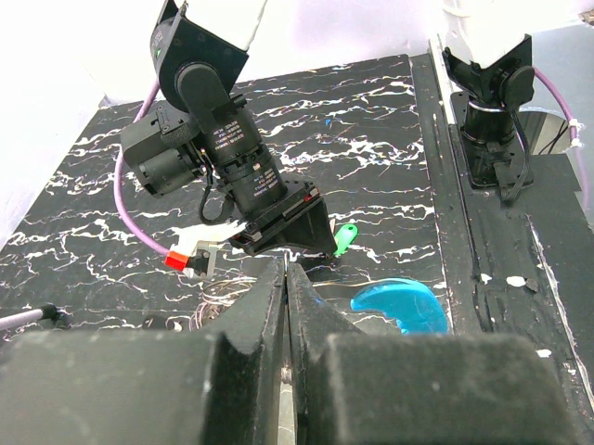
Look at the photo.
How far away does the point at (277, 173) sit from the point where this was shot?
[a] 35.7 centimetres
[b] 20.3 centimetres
[a] 35.7 centimetres
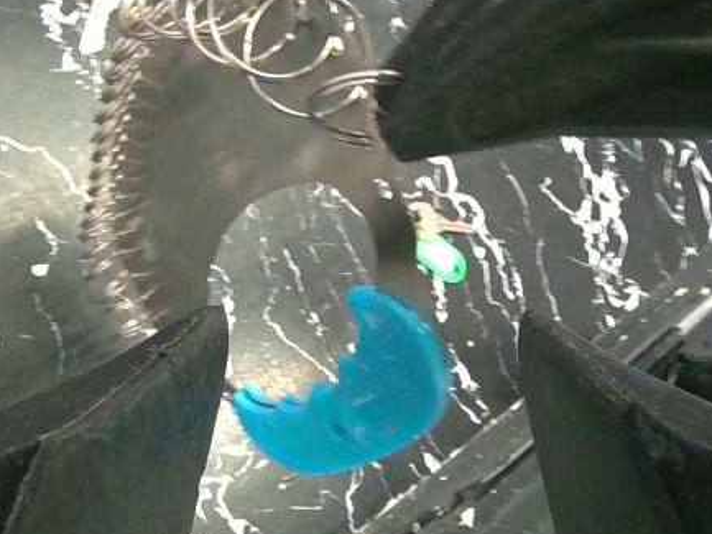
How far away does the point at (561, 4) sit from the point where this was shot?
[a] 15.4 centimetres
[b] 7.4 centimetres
[b] 7.4 centimetres
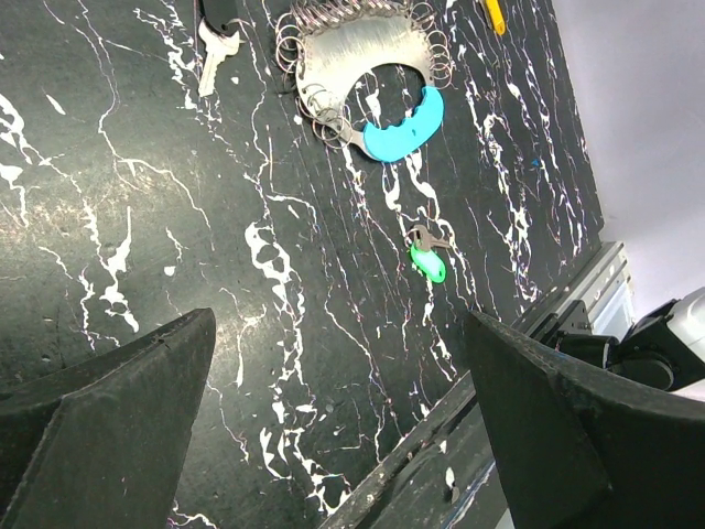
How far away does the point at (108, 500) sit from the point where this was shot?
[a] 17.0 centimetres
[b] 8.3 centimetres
[b] 8.3 centimetres
